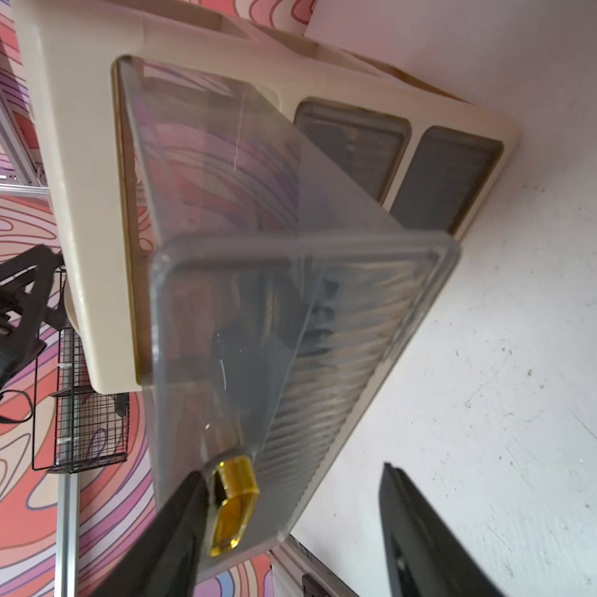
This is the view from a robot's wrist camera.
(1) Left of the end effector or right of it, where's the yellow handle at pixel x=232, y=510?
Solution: left
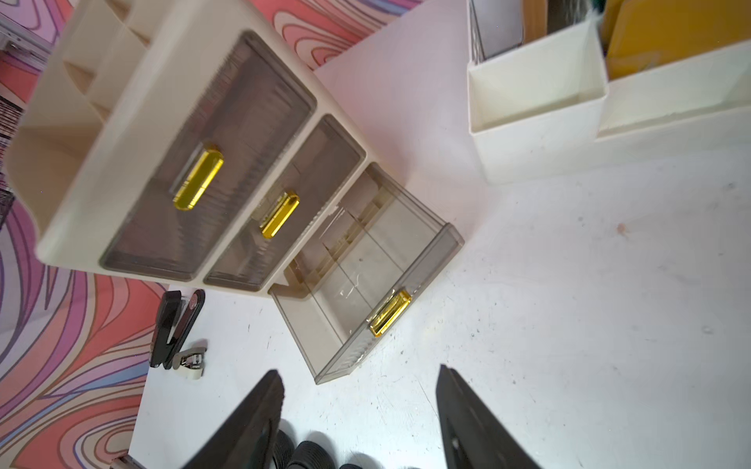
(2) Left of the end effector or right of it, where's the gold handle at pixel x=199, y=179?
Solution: left
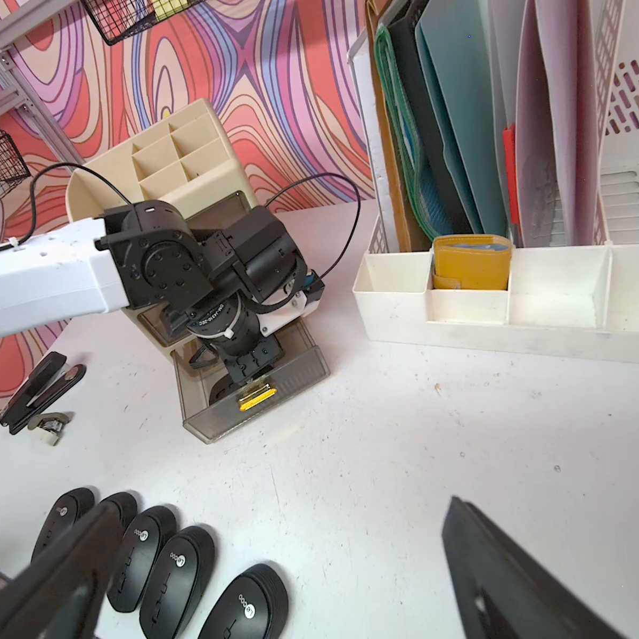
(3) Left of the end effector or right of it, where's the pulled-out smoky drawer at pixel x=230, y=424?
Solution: left
